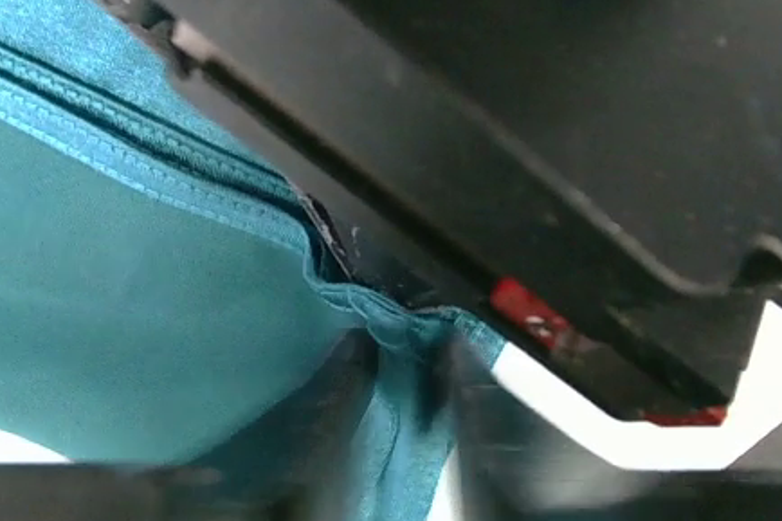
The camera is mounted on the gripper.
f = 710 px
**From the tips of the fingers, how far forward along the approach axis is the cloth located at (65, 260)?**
2.1 cm

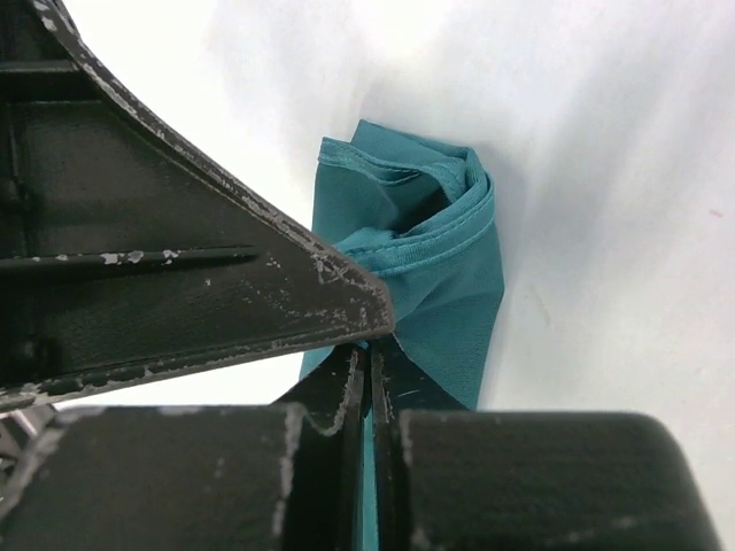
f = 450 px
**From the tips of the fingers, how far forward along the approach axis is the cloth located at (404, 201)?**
3.8 cm

